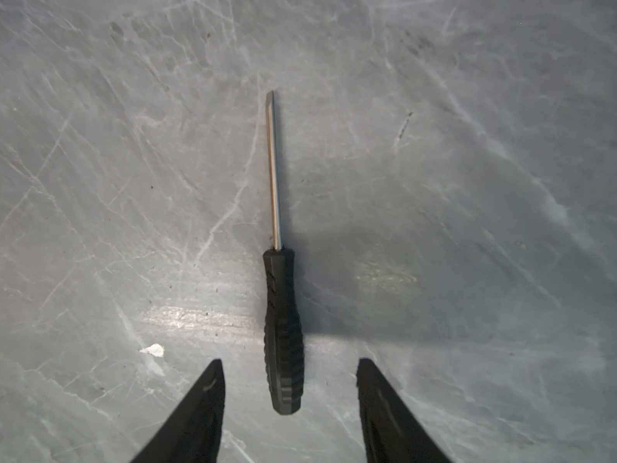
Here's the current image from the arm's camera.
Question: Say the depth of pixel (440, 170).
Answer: about 12.7 centimetres

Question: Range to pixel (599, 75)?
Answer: about 12.4 centimetres

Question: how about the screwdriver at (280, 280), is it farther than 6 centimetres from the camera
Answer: yes

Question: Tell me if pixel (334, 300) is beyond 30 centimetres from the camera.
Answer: no

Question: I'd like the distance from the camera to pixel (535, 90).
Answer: about 12.4 centimetres

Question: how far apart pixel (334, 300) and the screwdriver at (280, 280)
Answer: about 3.1 centimetres

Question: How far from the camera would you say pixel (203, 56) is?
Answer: about 12.3 centimetres

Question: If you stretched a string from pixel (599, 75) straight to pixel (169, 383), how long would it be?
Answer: about 25.3 centimetres

